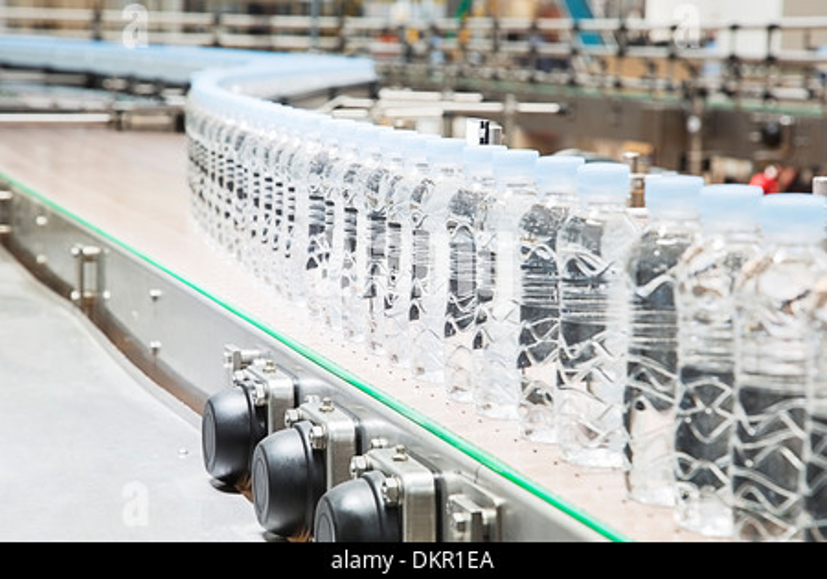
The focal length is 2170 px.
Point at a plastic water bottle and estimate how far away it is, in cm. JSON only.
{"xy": [712, 355], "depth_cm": 116.8}
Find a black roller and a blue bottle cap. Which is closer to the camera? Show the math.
Black roller: at (287, 480), depth: about 143.4 cm
Blue bottle cap: at (730, 204), depth: about 114.4 cm
Comparison: 114.4 < 143.4
Closer: blue bottle cap
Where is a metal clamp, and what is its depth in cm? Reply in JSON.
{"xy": [405, 489], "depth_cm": 129.3}
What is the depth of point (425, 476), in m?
1.294
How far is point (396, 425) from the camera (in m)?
1.372
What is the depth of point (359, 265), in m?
1.587
